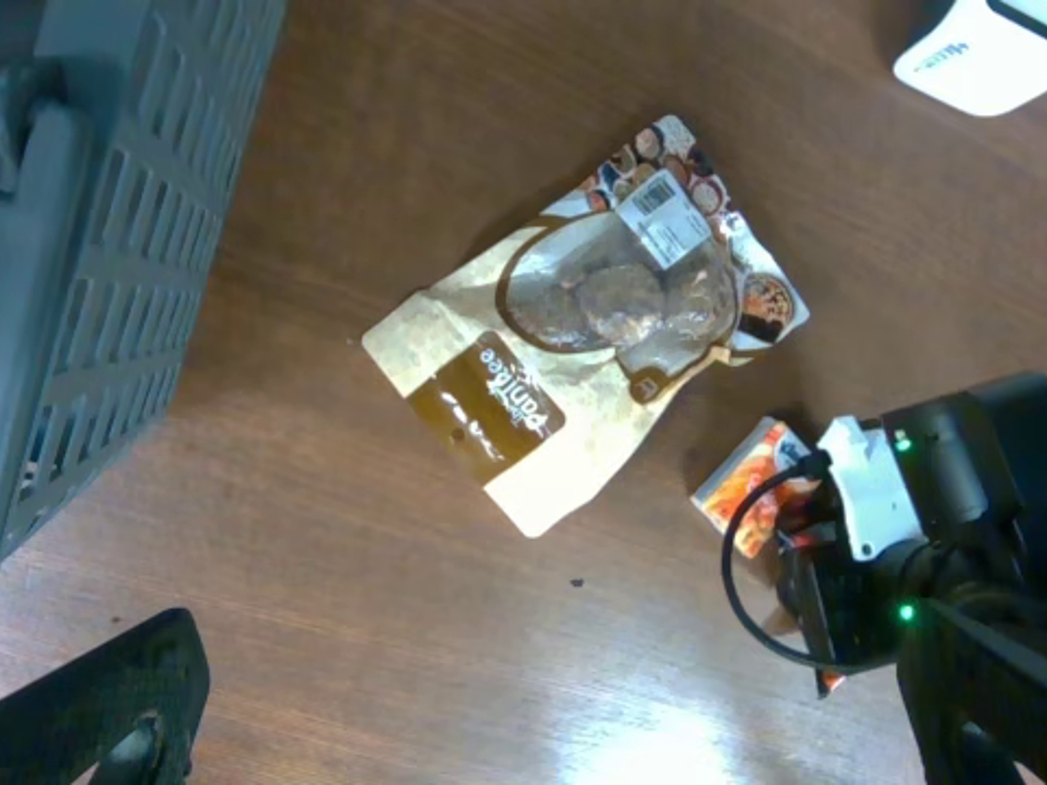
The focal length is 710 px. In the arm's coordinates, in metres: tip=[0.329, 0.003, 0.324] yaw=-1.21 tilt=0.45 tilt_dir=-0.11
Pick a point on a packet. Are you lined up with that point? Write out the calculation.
Packet: at (539, 356)
Where the gripper would land: (439, 418)
Gap right in the picture: about 0.056 m
Gap up in the picture: about 0.035 m
Picture right, in the arm's axes = (cos(yaw), sin(yaw)) = (cos(-1.21), sin(-1.21)) = (0.353, -0.936)
Picture up, in the arm's axes = (-sin(yaw), cos(yaw)) = (0.936, 0.353)
Move = gap right * picture right + gap up * picture up = 0.056 * (0.353, -0.936) + 0.035 * (0.936, 0.353) = (0.053, -0.040) m
Goal = tip + move = (0.329, 0.003) + (0.053, -0.040) = (0.382, -0.037) m
Length of the move = sqrt(0.053^2 + (-0.040)^2) = 0.066 m
Lined up (within 0.02 m)? 0.066 >= 0.02, so no
